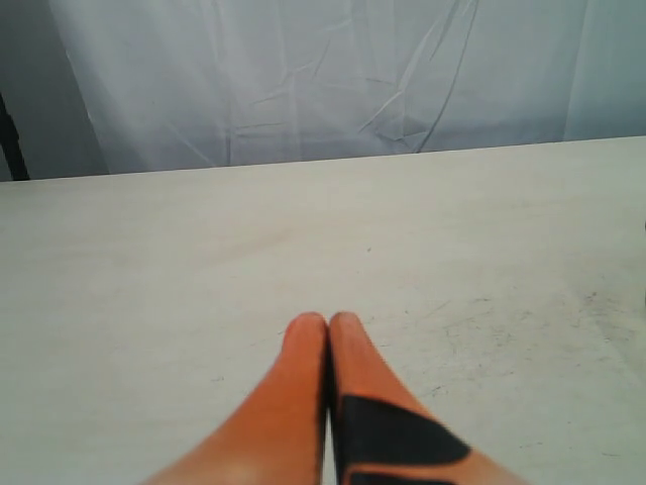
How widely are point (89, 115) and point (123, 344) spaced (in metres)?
0.443

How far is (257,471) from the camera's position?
0.198ft

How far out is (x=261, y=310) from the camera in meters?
0.418

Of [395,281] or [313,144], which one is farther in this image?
[313,144]

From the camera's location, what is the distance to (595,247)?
46.8 cm

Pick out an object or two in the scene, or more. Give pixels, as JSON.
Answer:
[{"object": "thin dark bar", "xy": [12, 141]}]

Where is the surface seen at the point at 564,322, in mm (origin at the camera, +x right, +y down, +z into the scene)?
(187, 79, 385)

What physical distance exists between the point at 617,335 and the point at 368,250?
0.214 metres

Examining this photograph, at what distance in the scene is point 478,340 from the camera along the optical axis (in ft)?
1.227

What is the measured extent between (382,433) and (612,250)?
0.472m

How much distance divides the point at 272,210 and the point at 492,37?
0.383m

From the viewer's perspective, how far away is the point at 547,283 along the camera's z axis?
0.426 meters

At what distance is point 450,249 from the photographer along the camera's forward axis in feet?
1.569

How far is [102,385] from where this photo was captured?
1.178 ft

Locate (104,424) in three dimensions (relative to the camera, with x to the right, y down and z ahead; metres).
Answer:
(-0.142, 0.134, 0.329)

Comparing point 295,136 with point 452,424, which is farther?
point 295,136

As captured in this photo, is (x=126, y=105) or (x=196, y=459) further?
(x=126, y=105)

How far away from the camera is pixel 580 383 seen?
0.335 m
